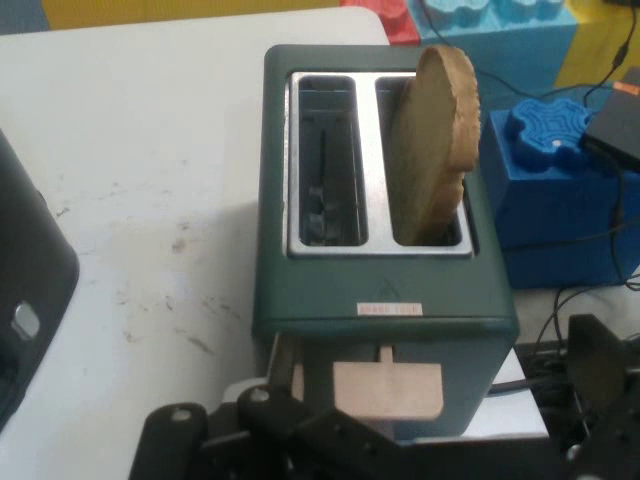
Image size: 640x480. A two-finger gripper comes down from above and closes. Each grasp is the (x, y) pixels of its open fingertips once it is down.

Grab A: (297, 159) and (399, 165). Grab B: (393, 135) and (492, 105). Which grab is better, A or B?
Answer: B

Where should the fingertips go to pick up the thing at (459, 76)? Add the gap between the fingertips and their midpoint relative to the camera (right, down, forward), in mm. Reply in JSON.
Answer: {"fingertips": [[408, 120], [483, 121]], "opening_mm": 41, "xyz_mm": [68, -64, 328]}

